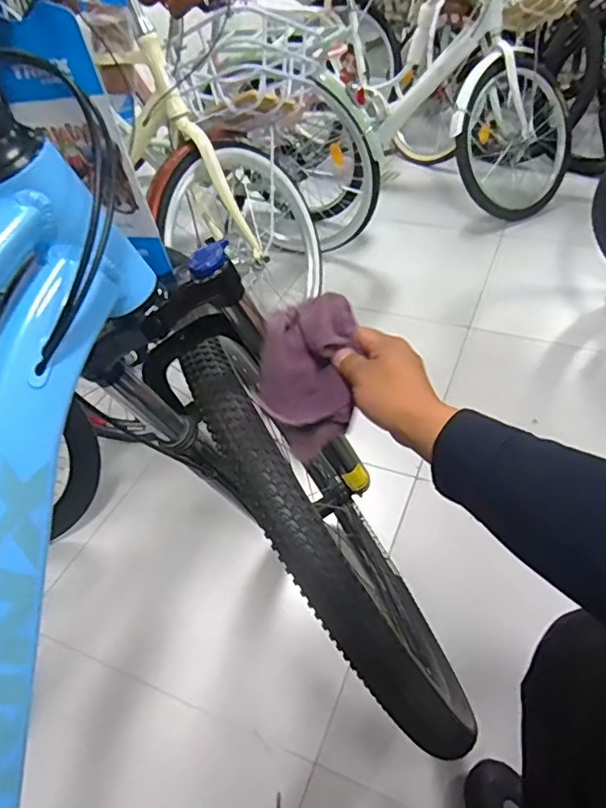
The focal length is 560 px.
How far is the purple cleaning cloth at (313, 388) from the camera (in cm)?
57.1
